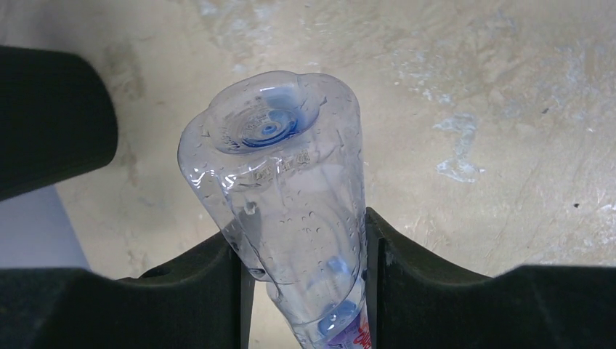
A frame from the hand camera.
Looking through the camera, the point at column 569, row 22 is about 207 millimetres away.
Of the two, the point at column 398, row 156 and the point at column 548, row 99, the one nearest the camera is the point at column 548, row 99.
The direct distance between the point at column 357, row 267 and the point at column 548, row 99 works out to 201 millimetres.
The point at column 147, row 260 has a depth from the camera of 551 millimetres.
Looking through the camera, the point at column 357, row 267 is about 135 millimetres away.
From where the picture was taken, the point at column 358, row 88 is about 287 millimetres away.
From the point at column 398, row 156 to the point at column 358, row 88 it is 72 millimetres.
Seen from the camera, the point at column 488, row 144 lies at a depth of 251 millimetres.
